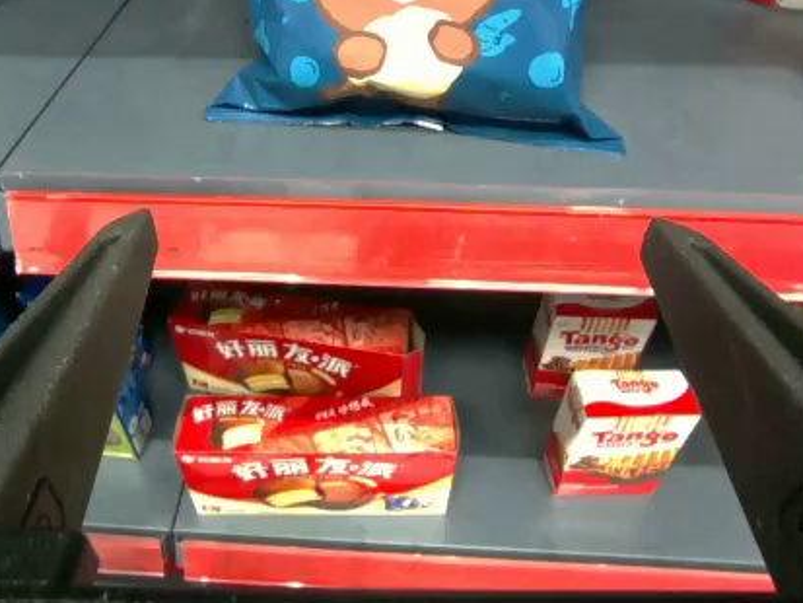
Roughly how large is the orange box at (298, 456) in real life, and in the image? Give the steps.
Physical span ~ 23.9 cm
Edges: (175, 456), (455, 456)
Span in the image = 455 - 175 = 280 px
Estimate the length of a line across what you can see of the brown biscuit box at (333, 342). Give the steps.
Physical span ~ 25.1 cm
Edges: (173, 339), (422, 344)
Span in the image = sqrt((422 - 173)**2 + (344 - 339)**2) = 249 px
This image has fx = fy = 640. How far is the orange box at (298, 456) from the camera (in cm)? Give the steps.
Distance from the camera = focal length * physical span / span in the image = 640 * 23.9 / 280 = 54.6 cm
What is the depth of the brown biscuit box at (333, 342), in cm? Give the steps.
Distance from the camera = focal length * physical span / span in the image = 640 * 25.1 / 249 = 64.5 cm
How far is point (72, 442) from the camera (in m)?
0.086
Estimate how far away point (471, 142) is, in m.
0.321
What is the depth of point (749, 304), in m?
0.099
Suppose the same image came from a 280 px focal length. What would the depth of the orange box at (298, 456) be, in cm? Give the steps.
Distance from the camera = focal length * physical span / span in the image = 280 * 23.9 / 280 = 23.9 cm
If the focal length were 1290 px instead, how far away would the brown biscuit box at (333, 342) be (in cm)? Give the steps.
Distance from the camera = focal length * physical span / span in the image = 1290 * 25.1 / 249 = 130.0 cm
